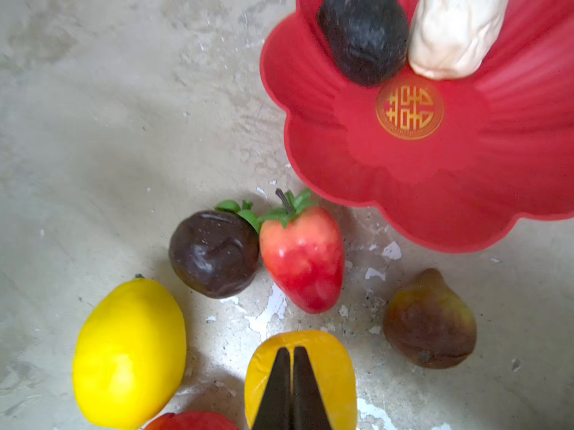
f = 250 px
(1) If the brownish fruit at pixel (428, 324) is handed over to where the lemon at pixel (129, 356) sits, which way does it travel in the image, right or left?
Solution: left
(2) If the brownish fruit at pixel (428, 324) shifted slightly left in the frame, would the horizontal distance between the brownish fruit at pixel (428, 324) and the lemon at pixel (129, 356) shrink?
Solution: yes
